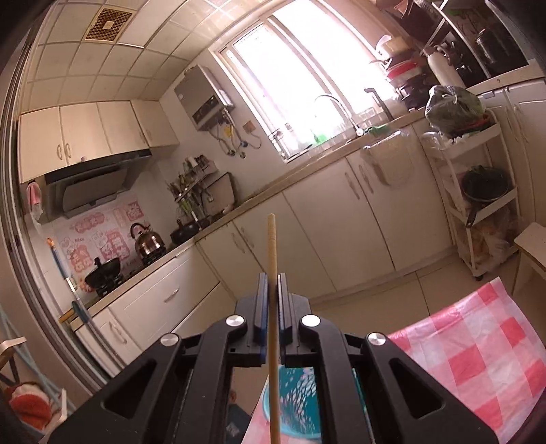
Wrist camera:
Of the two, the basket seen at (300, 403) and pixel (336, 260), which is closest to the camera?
basket seen at (300, 403)
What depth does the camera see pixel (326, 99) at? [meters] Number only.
1.275
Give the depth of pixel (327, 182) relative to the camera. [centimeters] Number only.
97.0
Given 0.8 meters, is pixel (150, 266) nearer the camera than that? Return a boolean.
False
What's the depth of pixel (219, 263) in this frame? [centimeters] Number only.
141.8
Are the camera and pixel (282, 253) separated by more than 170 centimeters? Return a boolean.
False
